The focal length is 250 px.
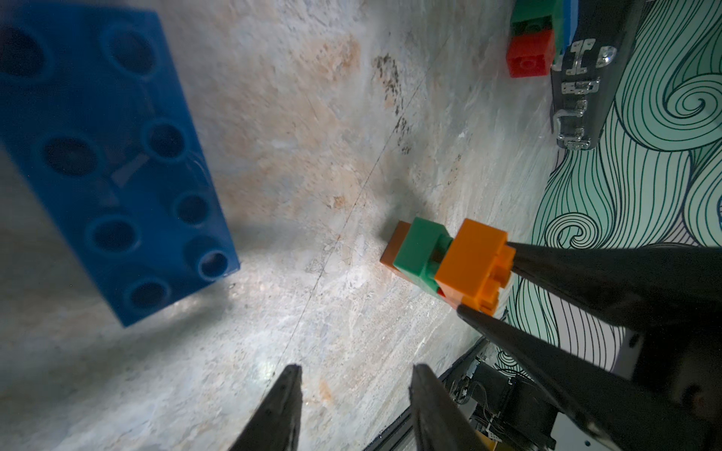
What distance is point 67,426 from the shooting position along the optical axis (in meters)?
0.076

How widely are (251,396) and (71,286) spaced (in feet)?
0.287

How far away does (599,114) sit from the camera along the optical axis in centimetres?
41.9

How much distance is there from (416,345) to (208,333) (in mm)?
222

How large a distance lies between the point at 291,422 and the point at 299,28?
5.04 inches

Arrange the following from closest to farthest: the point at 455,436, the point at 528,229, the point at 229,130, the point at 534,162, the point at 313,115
1. the point at 455,436
2. the point at 229,130
3. the point at 313,115
4. the point at 534,162
5. the point at 528,229

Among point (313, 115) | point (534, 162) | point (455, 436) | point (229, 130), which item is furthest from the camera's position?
point (534, 162)

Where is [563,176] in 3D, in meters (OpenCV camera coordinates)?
(0.524, -0.129, 0.638)

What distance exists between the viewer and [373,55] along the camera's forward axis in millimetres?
123

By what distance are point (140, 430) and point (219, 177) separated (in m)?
0.091

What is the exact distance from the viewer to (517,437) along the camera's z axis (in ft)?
1.205

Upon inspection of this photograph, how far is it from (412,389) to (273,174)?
0.093 metres

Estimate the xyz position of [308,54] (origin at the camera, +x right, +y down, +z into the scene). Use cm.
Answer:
(-1.9, -6.5, 10.0)

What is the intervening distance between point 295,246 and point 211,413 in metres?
0.077

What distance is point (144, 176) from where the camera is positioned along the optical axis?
0.058 meters

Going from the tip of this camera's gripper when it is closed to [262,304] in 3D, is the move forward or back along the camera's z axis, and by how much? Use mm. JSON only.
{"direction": "forward", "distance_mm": 20}

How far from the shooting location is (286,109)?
99 mm

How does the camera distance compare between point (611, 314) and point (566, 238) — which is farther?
point (566, 238)

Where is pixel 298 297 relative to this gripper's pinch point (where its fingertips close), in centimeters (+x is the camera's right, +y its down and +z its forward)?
(-3.0, -1.8, 3.5)

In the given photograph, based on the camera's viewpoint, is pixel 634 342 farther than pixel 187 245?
Yes

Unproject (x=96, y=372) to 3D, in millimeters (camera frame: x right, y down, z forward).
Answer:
(-80, 41, 78)

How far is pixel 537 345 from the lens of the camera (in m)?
0.107

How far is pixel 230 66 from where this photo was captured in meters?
0.082

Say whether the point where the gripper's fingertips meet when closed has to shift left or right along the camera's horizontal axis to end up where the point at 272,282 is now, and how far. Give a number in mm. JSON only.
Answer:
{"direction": "left", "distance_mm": 39}

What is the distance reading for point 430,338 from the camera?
11.61 inches

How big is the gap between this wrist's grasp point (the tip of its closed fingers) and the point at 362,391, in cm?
13.6
